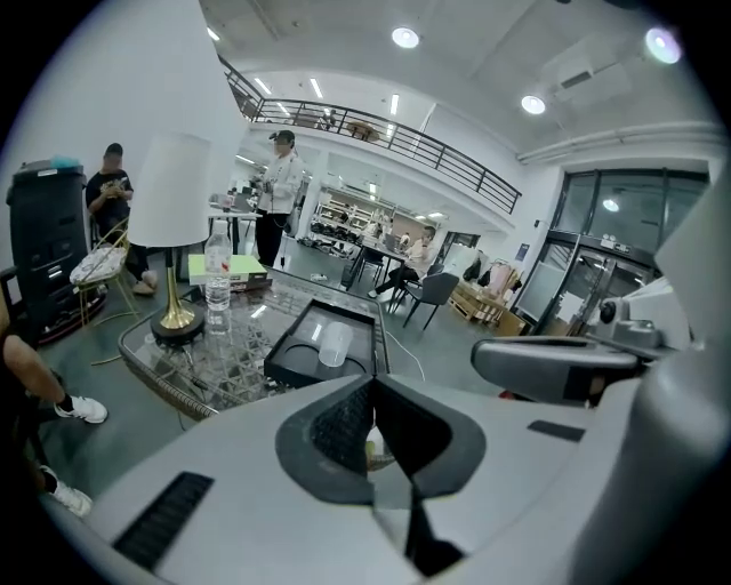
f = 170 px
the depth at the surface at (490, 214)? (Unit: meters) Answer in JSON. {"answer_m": 3.75}
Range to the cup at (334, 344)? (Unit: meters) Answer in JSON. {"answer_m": 0.33}
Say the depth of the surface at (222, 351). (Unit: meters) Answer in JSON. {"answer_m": 0.29}
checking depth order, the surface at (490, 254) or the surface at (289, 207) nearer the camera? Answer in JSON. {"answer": "surface at (289, 207)"}
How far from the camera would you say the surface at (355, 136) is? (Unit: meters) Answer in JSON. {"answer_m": 3.36}
